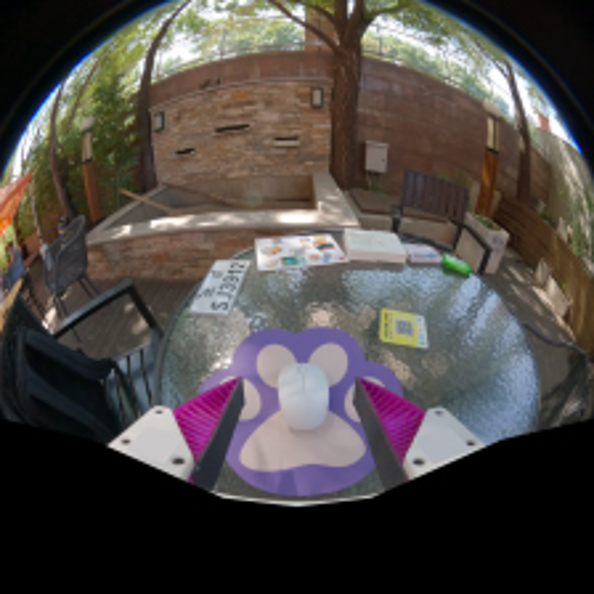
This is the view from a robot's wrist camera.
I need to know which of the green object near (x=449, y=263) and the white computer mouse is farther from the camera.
the green object
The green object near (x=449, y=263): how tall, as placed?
approximately 2.4 centimetres
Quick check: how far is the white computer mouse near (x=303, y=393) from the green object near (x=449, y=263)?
approximately 53.4 centimetres
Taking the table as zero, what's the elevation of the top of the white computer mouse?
approximately 5.1 centimetres
